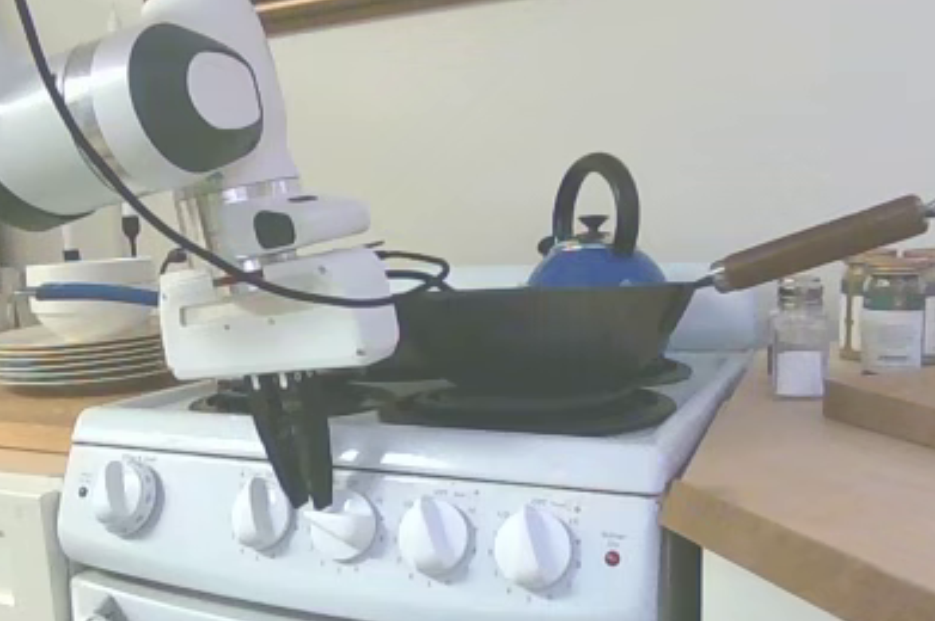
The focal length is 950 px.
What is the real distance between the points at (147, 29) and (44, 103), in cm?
7.2
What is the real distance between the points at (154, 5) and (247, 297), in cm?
19.2
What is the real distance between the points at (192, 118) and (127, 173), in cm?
5.0
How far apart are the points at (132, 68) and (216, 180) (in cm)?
10.7
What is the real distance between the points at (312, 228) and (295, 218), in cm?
1.2
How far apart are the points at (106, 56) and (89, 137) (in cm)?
4.5
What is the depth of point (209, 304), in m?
0.665
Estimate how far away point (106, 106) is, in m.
0.510
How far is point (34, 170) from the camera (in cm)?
54.3
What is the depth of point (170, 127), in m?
0.512
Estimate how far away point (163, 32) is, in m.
0.518
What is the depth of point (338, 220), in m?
0.586
